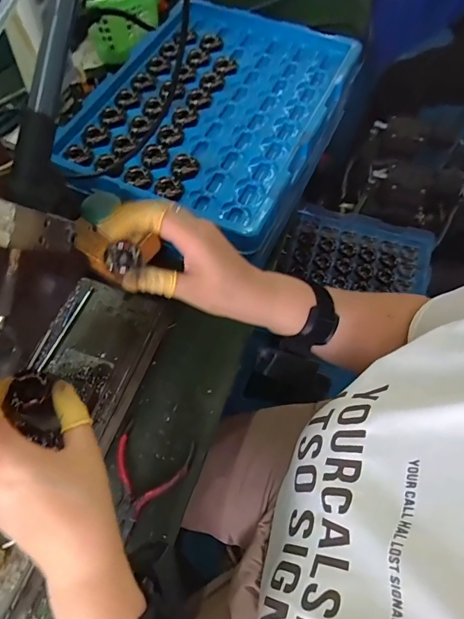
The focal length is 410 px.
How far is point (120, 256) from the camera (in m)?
0.33
